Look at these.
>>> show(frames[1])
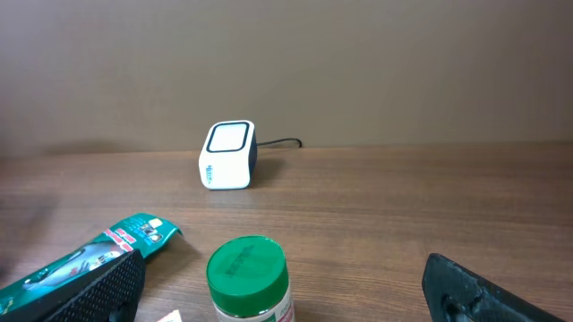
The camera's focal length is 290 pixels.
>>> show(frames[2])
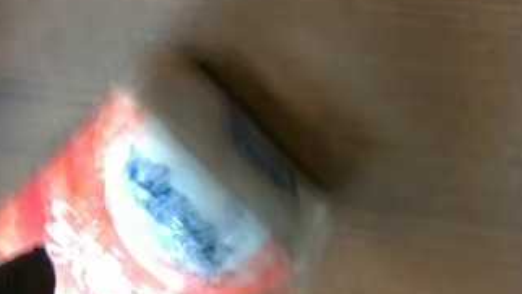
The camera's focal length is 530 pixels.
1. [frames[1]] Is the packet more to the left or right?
Left.
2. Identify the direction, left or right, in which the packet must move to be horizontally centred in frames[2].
Right.
